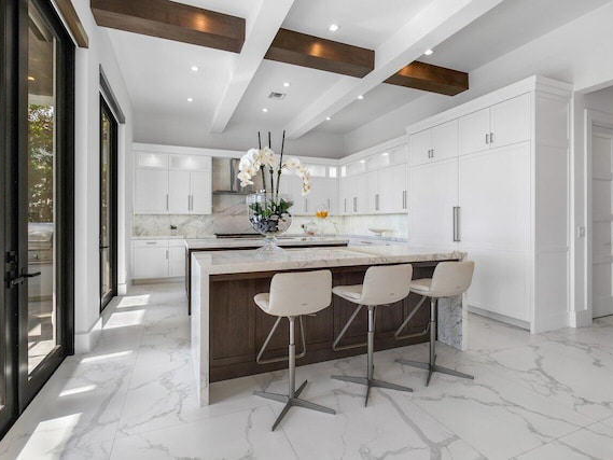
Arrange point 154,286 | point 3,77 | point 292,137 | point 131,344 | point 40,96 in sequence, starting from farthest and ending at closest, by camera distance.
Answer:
1. point 292,137
2. point 154,286
3. point 131,344
4. point 40,96
5. point 3,77

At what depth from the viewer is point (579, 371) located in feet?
8.29

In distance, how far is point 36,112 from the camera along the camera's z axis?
2147mm

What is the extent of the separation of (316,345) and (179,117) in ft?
18.5

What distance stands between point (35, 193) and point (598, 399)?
3.90 m

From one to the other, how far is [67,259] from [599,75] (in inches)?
208

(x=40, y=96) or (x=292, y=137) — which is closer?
(x=40, y=96)

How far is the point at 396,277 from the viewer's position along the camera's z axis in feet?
7.09

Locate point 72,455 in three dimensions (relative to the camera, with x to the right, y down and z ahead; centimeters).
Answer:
(-112, 108, 155)

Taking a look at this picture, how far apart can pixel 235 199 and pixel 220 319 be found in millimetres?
4832

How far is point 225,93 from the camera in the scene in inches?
184

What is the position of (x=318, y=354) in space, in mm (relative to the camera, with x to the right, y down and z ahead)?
(96, 1013, 2657)

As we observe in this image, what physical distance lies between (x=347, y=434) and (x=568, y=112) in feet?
13.0

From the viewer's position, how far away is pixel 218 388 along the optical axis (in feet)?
7.35

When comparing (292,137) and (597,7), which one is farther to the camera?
(292,137)

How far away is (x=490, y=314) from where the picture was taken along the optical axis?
390cm

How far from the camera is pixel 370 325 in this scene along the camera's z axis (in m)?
2.20

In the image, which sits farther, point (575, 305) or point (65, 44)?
point (575, 305)

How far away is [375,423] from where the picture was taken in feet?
6.05

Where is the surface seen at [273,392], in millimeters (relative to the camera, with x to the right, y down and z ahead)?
(-224, 1089, 2187)

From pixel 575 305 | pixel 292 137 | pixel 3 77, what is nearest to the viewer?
pixel 3 77

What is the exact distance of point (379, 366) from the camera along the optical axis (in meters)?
2.59

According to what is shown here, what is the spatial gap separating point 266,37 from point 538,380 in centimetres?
368
